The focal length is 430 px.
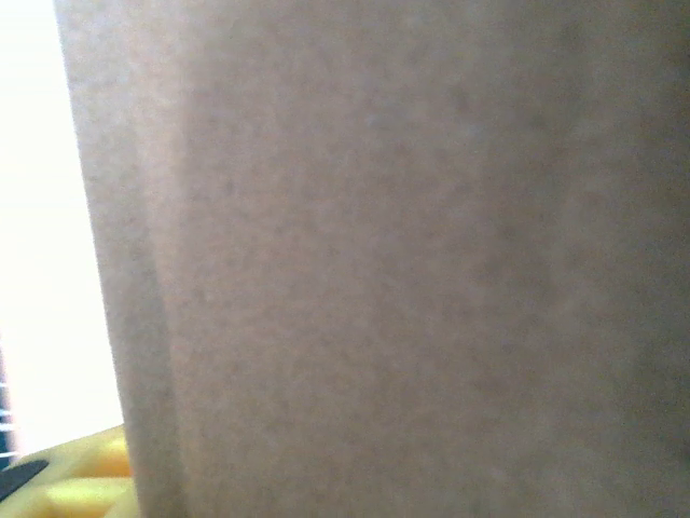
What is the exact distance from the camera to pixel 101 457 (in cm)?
6.8

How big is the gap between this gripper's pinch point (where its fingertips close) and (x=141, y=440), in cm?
5.8

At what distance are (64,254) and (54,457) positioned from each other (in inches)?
10.59

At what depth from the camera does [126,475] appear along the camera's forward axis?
7.3 cm

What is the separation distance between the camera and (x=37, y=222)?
288mm

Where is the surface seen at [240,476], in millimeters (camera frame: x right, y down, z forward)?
(-9, 19, 38)

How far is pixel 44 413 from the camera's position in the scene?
1.017 feet

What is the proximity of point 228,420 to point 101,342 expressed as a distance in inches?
11.78

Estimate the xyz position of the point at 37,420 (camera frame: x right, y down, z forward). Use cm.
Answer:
(-22.7, 11.8, 31.3)

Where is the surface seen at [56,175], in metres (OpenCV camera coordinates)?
(-0.188, -0.057, 0.278)

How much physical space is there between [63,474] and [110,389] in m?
0.27

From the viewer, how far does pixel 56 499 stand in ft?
0.19

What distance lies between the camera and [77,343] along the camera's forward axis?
11.66 inches

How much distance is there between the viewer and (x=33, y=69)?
24.1 cm

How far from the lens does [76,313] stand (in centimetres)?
29.3

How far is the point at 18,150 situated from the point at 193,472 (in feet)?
1.05

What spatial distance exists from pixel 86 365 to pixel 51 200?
4.56 inches

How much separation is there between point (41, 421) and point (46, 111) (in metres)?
0.22

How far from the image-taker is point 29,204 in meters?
0.29

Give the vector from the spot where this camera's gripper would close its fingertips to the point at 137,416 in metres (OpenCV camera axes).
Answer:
(-0.022, -0.019, -0.052)
